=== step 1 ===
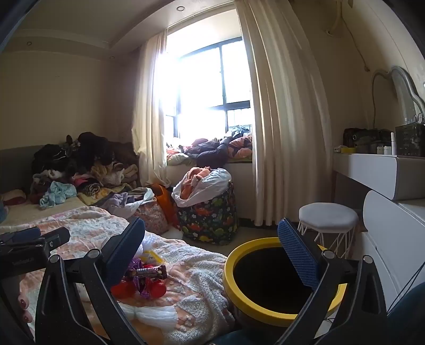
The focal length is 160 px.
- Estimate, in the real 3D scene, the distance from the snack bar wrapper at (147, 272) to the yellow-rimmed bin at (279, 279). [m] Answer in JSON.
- {"result_m": 0.338}
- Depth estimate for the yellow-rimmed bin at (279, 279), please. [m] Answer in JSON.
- {"result_m": 0.348}
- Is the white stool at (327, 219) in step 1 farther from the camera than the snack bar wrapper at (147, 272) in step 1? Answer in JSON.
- {"result": true}
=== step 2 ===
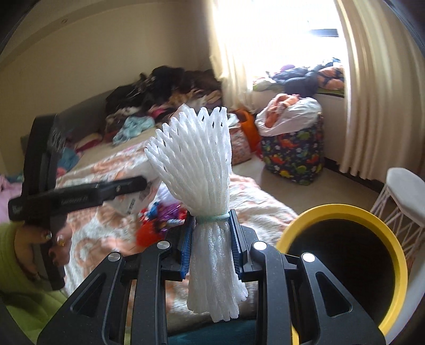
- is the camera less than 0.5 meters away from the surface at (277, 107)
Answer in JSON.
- {"result": false}
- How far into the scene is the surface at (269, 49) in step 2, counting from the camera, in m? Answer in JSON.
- {"result_m": 1.354}
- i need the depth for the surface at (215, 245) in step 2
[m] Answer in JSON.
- {"result_m": 0.093}
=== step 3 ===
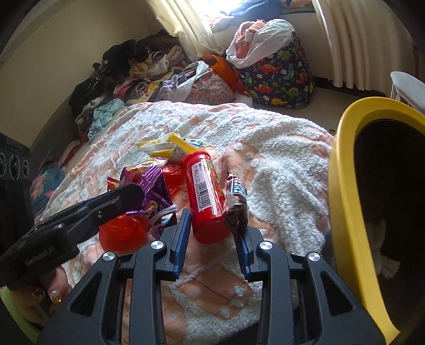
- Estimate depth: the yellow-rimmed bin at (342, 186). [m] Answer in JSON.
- {"result_m": 0.072}
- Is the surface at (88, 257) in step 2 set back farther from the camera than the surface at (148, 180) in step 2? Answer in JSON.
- {"result": true}
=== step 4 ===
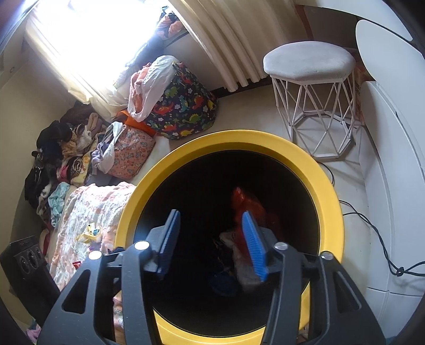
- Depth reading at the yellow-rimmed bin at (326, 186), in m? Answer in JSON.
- {"result_m": 0.120}
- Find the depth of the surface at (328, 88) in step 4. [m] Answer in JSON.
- {"result_m": 0.743}
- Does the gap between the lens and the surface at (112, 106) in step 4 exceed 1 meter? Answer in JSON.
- {"result": true}
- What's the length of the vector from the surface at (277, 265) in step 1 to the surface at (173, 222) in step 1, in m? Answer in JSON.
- {"result_m": 1.489}
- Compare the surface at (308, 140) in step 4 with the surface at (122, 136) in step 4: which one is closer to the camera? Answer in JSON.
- {"result": "surface at (308, 140) in step 4"}
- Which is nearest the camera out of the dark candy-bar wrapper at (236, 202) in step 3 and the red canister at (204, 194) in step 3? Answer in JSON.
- {"result": "dark candy-bar wrapper"}
